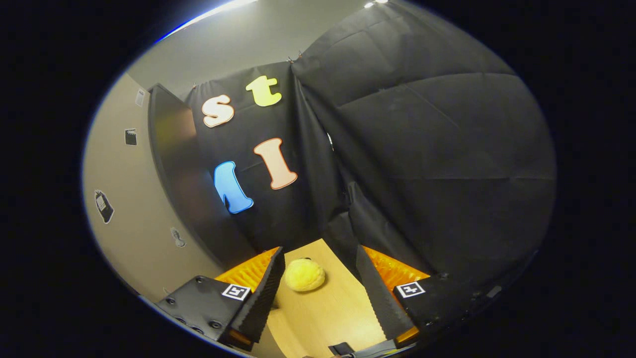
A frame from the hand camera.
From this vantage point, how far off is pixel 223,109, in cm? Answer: It's 74.2 cm away.
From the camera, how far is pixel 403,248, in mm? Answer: Estimated at 672 mm.
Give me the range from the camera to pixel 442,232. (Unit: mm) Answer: Approximately 477 mm.
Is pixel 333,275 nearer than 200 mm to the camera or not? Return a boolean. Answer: false
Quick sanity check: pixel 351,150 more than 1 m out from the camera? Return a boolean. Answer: false
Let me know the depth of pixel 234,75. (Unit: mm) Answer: It's roughly 748 mm from the lens.
